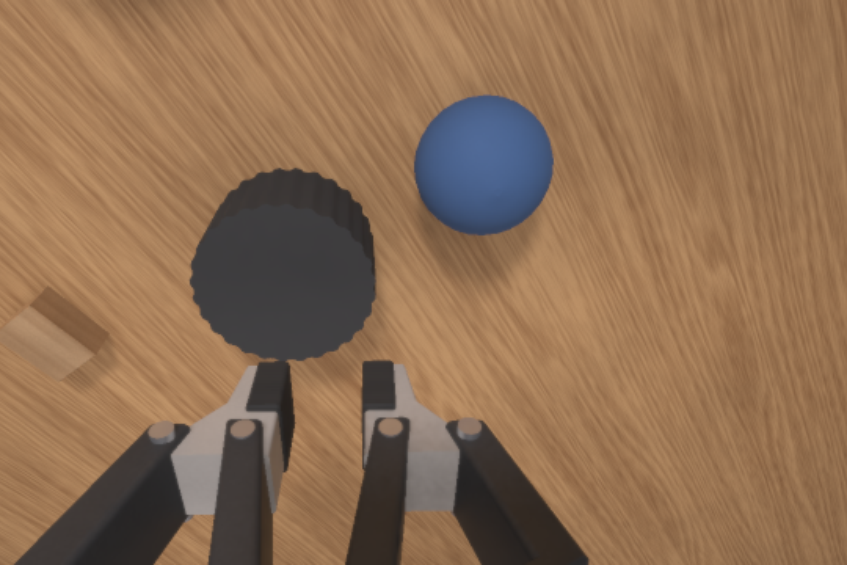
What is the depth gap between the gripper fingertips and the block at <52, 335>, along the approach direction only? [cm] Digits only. 5.9
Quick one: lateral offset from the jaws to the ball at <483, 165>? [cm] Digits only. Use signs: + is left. -4.0
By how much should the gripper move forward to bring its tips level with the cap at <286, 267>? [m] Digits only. 0.044
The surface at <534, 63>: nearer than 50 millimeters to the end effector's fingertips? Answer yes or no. no
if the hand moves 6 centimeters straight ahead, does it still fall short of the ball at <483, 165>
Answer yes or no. no
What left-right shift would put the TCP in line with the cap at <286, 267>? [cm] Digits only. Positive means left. 1.5
